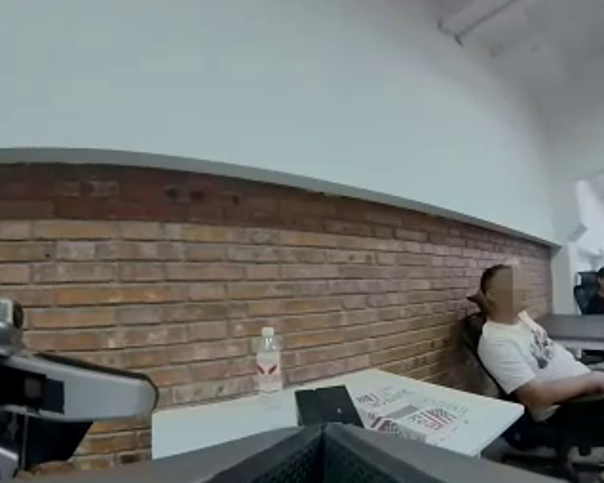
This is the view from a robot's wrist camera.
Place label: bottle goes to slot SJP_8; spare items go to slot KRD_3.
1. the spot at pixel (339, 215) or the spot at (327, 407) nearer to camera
Closer: the spot at (327, 407)
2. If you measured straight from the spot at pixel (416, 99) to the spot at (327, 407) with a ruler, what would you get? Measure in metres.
That's roughly 1.39 m.
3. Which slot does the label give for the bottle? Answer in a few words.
Slot SJP_8
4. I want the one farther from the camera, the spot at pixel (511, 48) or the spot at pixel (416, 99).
Farther: the spot at pixel (511, 48)
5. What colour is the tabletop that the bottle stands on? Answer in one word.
White
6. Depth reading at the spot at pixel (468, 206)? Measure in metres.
The camera is 1.35 m from the spot at pixel (468, 206).
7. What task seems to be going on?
The gripper seems to be working at a table with a few items on it, but the exact task isn't clear.
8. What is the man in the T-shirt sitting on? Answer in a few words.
A black office chair
